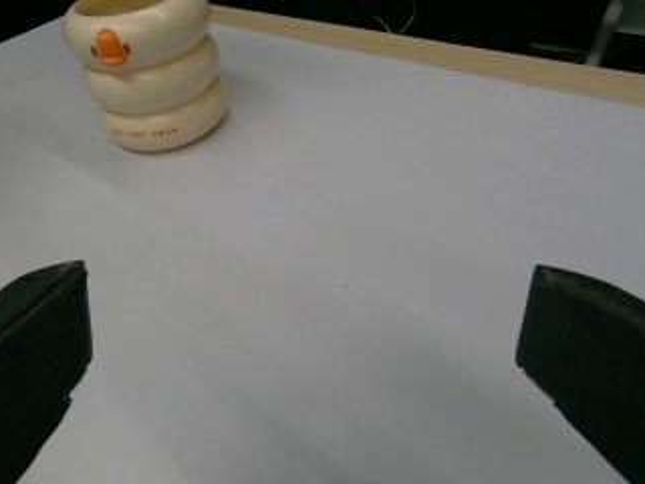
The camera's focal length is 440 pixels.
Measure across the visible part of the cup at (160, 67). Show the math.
Physical size ≈ 9.5 cm
Edges: (85, 82), (217, 57)
Size in the image = √((217 − 85)² + (82 − 57)²) = 134 px
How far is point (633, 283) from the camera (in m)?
0.205
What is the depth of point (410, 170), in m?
0.286
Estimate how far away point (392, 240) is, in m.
0.246
